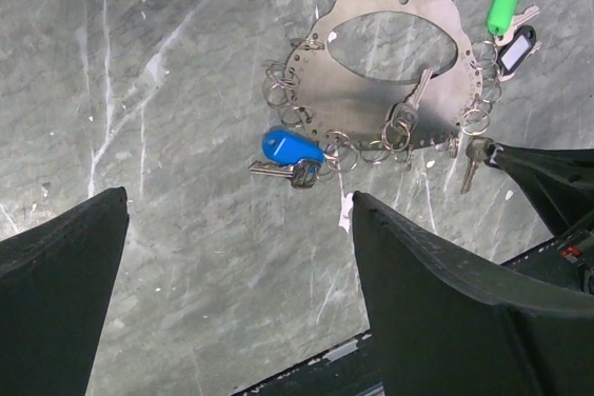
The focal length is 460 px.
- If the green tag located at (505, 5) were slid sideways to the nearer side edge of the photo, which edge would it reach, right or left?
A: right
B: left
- A
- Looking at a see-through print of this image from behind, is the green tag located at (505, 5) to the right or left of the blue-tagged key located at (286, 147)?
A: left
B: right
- A
